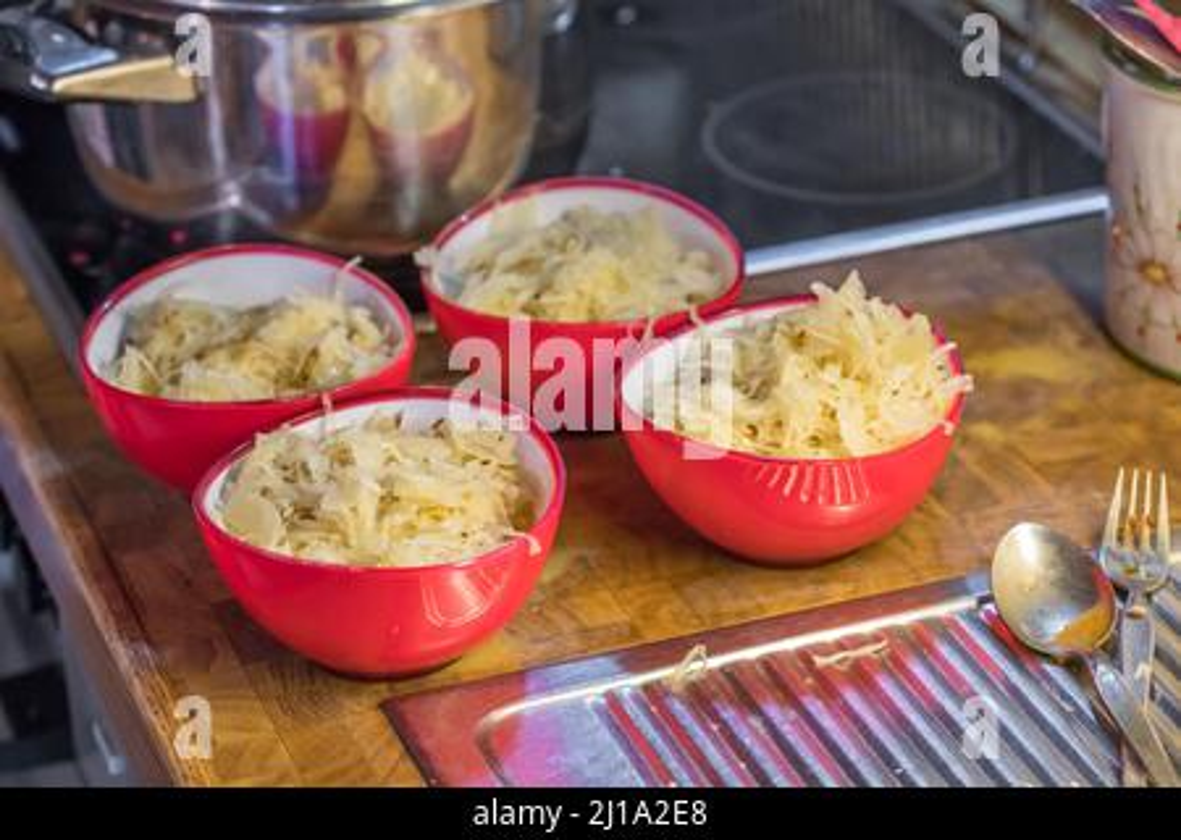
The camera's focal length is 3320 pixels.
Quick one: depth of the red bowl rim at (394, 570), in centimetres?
Approximately 118.3 centimetres.
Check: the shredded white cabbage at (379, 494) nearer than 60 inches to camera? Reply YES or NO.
YES
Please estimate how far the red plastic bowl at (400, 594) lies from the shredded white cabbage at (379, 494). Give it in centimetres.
That's roughly 5.2 centimetres.
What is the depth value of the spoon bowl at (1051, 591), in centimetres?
Close to 124.3 centimetres.
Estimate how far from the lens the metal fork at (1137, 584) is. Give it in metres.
The depth is 1.254 metres.
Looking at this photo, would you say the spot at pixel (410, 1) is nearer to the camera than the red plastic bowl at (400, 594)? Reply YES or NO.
NO
